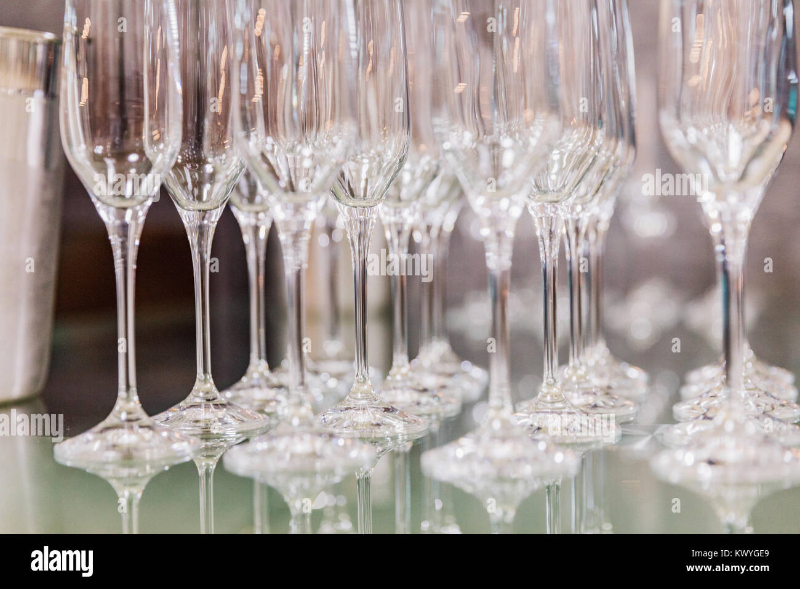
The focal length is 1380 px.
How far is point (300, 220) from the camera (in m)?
0.603
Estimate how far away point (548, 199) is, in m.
0.679
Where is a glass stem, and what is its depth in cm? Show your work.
Position in the image: (125, 302)
Opposite edges: (123, 209), (128, 421)
Apparent size = sqrt((128 - 123)^2 + (421 - 209)^2) = 212 px
True size ≈ 9.7 cm
Depth = focal length * true size / apparent size = 1380 * 9.7 / 212 = 63.1 cm
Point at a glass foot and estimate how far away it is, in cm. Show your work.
Position in the image: (498, 461)
Opposite edges: (421, 461), (578, 463)
Apparent size = sqrt((578 - 421)^2 + (463 - 461)^2) = 157 px
True size ≈ 6.6 cm
Depth = focal length * true size / apparent size = 1380 * 6.6 / 157 = 58.0 cm
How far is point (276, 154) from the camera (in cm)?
59.1
